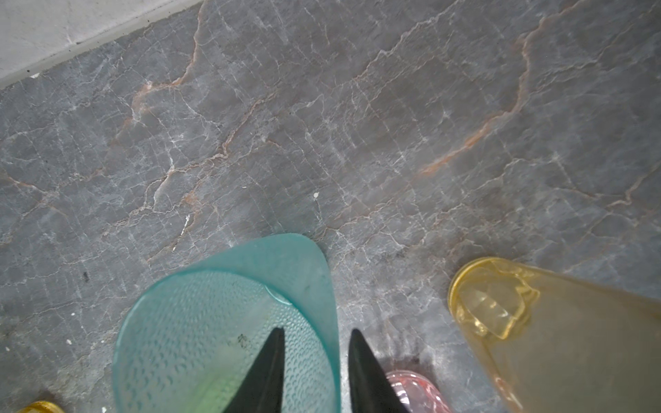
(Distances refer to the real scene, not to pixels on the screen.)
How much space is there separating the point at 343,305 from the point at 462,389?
11.0cm

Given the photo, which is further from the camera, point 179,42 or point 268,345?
point 179,42

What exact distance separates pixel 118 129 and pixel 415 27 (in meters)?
0.248

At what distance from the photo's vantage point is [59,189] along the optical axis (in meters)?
0.208

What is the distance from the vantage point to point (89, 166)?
20.3cm

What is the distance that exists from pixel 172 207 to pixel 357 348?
0.606ft

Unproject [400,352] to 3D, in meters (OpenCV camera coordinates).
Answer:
(0.068, 0.109, 0.183)

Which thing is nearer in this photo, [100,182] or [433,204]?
[433,204]

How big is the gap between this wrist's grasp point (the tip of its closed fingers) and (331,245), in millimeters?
93

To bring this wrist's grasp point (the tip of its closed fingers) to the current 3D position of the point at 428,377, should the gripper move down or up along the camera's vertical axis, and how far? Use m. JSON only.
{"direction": "down", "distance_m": 0.076}

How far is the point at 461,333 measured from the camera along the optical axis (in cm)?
17.7

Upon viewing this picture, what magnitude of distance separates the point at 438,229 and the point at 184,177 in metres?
0.206

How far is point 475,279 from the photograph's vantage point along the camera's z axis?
0.167 m

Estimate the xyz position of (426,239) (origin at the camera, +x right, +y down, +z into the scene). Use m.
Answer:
(0.084, 0.023, 0.175)

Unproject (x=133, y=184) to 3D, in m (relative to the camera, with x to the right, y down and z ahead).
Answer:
(-0.156, -0.018, 0.199)

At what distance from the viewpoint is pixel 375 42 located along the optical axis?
16.9 cm

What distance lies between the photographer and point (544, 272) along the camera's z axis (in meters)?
0.164

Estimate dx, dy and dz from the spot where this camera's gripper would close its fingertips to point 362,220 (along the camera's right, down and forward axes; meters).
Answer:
(0.037, -0.040, 0.085)

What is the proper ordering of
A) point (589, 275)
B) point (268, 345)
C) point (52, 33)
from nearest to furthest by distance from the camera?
point (268, 345), point (589, 275), point (52, 33)

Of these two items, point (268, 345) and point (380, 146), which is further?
point (380, 146)

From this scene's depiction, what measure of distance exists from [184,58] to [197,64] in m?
0.012

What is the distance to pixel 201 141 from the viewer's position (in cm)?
18.9

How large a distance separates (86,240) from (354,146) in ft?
0.815

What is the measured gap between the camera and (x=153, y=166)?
0.642ft

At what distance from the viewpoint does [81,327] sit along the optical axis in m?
0.217

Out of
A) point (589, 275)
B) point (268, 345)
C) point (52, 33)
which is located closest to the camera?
point (268, 345)

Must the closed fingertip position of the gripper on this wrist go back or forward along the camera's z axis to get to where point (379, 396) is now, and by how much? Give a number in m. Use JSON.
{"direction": "back", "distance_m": 0.034}
